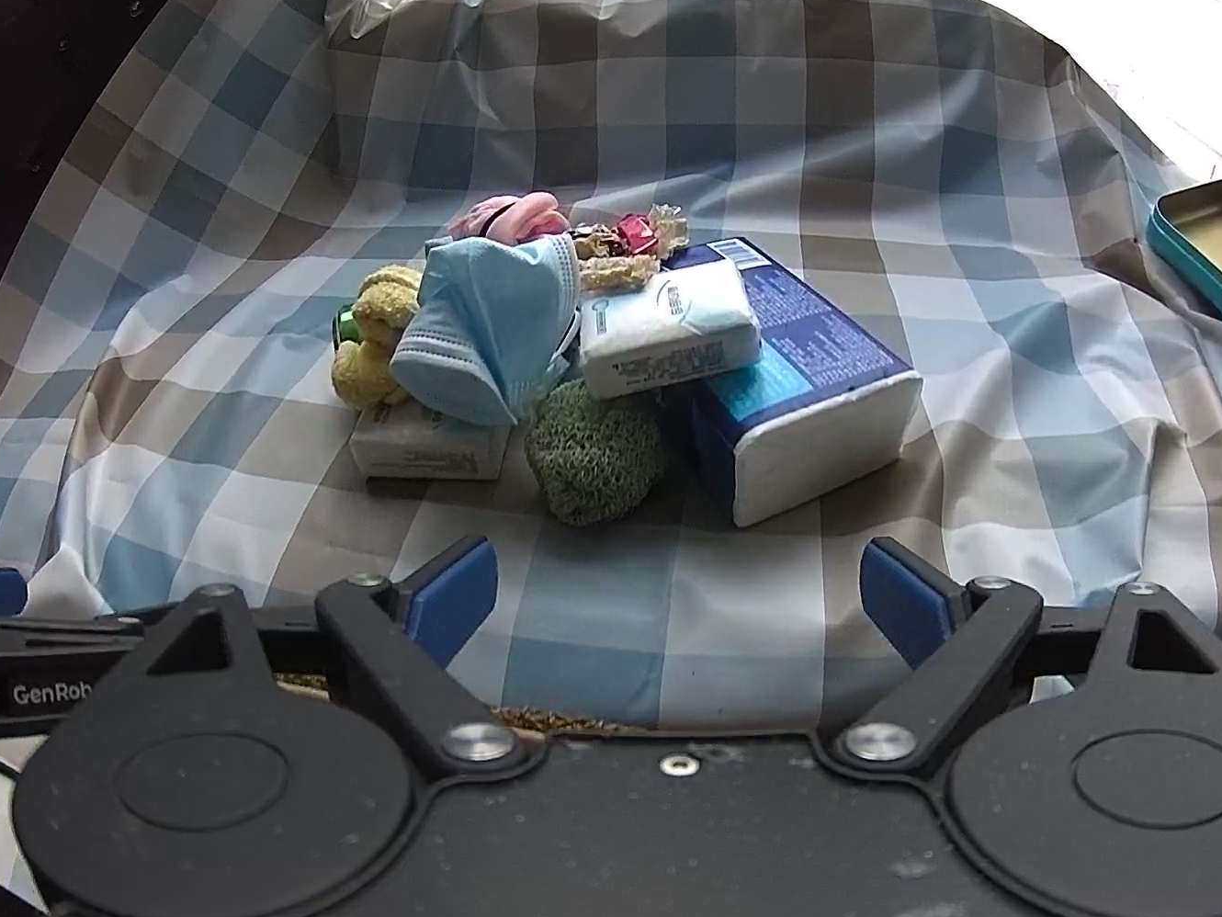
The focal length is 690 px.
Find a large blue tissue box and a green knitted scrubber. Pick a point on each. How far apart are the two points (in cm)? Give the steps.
Large blue tissue box: pixel (805, 380), depth ≈ 29.1 cm
Green knitted scrubber: pixel (594, 454), depth ≈ 28.0 cm
Gap in the image plane ≈ 9.3 cm
Depth gap = 29.1 - 28.0 = 1.1 cm
Straight-line distance = √(gap in the image plane² + depth gap²) = √(9.3² + 1.1²) = 9.4 cm
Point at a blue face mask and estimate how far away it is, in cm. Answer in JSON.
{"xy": [483, 334], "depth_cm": 28.1}
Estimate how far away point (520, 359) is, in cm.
28.6
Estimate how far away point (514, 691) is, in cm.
24.6
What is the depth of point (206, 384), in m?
0.384
